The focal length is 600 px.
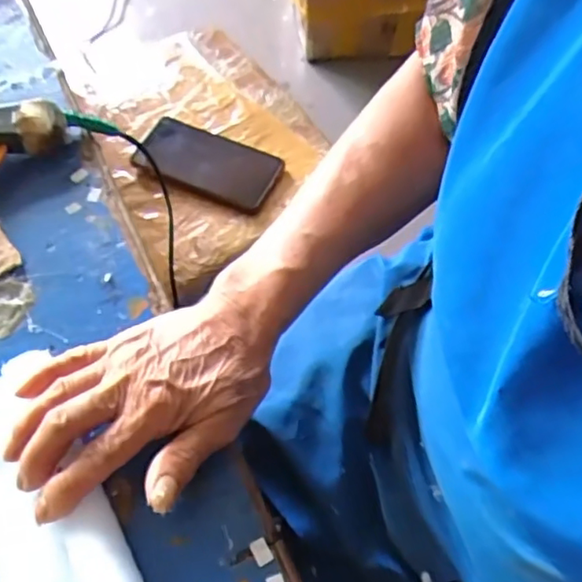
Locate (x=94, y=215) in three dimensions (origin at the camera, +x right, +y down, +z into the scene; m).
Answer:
(-0.132, -0.050, 0.401)

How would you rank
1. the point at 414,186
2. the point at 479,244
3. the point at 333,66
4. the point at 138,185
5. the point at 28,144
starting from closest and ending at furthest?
the point at 479,244 < the point at 414,186 < the point at 28,144 < the point at 138,185 < the point at 333,66

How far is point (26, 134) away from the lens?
0.411m

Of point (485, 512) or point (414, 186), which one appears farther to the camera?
point (414, 186)

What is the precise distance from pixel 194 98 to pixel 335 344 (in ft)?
1.520

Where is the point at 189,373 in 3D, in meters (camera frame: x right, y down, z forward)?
(-0.052, 0.043, 0.305)

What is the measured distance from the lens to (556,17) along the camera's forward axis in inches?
8.17

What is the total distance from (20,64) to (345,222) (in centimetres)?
31.5

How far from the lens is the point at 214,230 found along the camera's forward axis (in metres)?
0.661

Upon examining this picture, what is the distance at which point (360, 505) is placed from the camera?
374mm

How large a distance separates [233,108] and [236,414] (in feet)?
1.711

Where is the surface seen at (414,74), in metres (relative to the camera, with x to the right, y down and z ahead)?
(0.075, -0.131, 0.367)

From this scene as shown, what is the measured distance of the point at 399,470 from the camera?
1.139 feet

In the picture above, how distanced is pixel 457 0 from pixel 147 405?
10.14 inches

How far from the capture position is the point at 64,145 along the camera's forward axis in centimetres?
42.9

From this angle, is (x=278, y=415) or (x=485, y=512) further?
(x=278, y=415)

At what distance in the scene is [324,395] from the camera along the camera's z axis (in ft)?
1.287

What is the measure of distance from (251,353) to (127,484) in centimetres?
9.6

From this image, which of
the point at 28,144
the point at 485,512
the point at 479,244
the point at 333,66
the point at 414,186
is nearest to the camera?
the point at 479,244

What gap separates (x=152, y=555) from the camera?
0.964ft

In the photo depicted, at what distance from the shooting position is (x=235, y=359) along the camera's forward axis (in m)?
0.316

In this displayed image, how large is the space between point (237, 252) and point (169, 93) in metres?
0.246

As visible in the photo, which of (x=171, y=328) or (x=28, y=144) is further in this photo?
(x=28, y=144)
